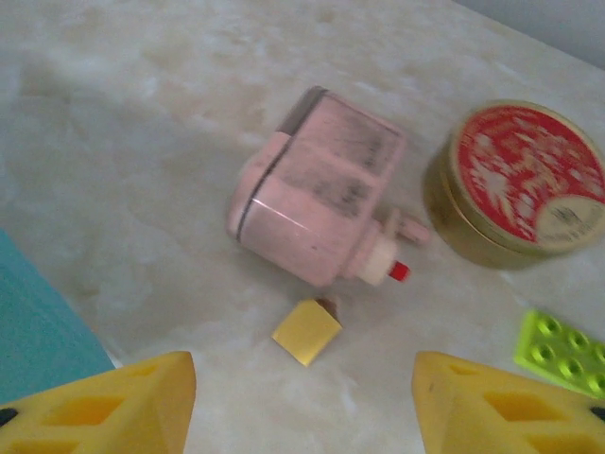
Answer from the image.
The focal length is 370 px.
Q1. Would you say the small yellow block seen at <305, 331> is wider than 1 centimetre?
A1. Yes

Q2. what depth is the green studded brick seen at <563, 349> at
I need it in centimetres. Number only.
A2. 20.0

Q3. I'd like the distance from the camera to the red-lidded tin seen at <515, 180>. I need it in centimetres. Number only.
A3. 20.3

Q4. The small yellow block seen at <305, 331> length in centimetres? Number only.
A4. 3.8

